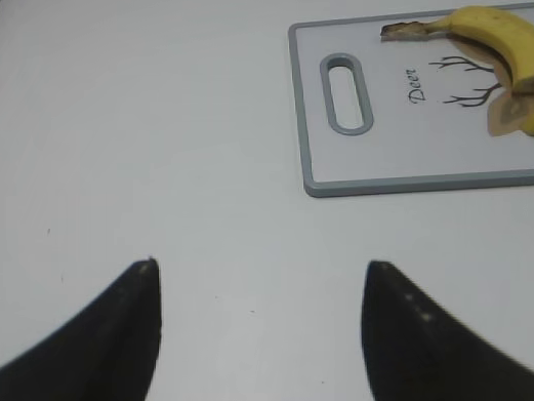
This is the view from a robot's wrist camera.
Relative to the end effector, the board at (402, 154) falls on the right.
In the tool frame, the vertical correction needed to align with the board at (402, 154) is 68 mm down.
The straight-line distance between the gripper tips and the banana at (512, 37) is 438 mm.
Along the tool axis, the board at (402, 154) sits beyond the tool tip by 298 mm.
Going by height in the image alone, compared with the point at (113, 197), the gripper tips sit lower.
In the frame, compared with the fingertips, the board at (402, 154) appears higher.
